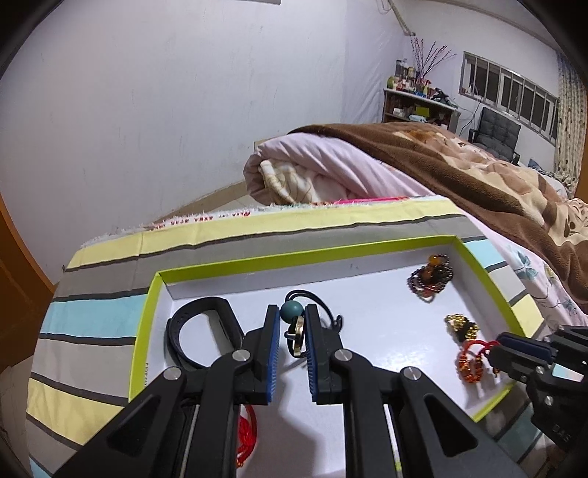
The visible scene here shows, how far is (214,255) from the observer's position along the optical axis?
210mm

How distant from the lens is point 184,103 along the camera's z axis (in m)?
0.78

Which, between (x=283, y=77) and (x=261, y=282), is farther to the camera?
(x=283, y=77)

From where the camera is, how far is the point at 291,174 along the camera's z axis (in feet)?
1.59

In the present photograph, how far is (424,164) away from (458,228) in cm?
29.2

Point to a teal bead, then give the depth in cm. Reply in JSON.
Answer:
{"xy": [291, 311], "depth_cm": 11.9}

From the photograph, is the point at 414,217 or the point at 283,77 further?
the point at 283,77

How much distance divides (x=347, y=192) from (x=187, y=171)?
2.883ft

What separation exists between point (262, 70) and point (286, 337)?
1.29 meters

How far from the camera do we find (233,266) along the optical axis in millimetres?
163

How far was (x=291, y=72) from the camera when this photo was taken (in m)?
1.01

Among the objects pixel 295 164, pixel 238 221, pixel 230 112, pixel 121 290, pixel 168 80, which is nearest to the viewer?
pixel 121 290

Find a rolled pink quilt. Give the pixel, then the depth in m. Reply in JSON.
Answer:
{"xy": [312, 173], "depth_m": 0.472}

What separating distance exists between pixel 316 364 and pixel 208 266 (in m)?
0.11

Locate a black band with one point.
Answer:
(194, 331)

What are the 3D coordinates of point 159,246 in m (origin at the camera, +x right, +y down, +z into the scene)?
(-0.143, -0.007, 0.219)

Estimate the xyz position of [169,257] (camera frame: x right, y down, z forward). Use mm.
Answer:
(-123, 5, 208)

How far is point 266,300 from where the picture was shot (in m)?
0.17

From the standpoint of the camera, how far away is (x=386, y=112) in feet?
5.78

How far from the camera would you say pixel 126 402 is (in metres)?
0.10
